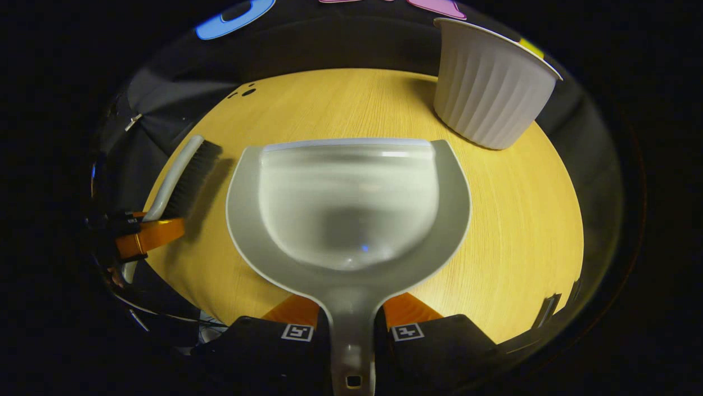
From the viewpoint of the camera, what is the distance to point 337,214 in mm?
170

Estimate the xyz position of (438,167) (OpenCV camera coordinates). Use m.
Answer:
(0.093, -0.038, 0.174)

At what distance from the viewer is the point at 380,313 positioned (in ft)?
0.287

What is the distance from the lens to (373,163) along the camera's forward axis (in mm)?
180

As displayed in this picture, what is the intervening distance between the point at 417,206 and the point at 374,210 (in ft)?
0.138

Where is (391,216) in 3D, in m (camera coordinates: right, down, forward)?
(0.038, 0.020, 0.166)

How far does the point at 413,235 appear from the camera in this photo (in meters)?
0.158

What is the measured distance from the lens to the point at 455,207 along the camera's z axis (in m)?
0.145

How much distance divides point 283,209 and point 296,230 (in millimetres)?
28

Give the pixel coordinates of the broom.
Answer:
(184,177)

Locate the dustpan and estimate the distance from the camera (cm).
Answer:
[350,203], 17.3 cm

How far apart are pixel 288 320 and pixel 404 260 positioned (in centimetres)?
10.9

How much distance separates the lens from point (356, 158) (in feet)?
0.584

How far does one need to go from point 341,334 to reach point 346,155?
171 mm

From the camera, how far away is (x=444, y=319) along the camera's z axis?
0.065m

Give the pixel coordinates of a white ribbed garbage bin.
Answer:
(487, 90)

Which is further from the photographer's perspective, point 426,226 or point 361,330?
point 426,226

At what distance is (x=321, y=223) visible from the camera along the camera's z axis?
16.8 cm

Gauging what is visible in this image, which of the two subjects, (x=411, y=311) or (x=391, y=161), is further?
(x=391, y=161)
